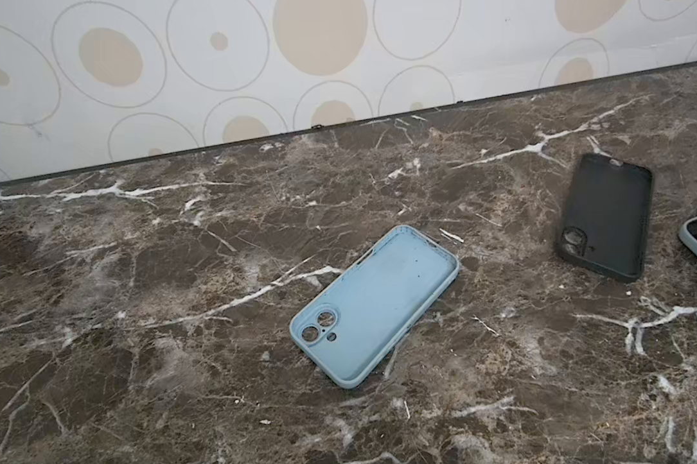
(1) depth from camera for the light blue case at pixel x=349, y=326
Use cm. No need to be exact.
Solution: 35 centimetres
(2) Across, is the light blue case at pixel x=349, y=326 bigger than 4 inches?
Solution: no
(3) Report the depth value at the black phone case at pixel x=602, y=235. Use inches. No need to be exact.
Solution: 16 inches
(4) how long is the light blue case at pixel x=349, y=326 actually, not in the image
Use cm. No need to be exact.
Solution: 15 centimetres
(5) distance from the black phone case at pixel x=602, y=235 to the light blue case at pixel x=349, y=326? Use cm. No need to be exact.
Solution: 25 centimetres
